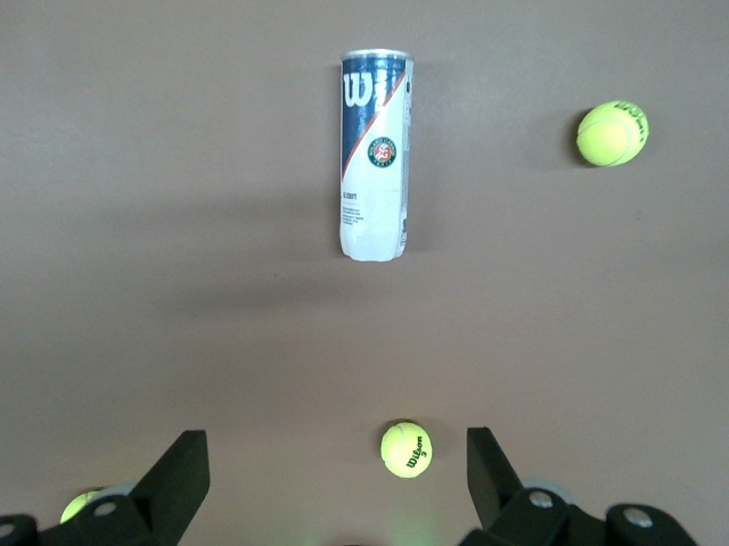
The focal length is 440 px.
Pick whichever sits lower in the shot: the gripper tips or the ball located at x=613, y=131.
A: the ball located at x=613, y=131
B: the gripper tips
B
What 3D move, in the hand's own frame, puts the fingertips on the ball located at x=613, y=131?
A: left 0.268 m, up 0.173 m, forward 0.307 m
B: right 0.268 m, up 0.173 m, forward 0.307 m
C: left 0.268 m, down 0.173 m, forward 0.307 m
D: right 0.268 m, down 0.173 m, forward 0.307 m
B
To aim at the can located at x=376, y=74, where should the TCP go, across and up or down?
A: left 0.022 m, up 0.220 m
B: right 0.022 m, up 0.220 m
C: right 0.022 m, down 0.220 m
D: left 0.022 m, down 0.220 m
B
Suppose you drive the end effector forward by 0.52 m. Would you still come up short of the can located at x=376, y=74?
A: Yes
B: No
B
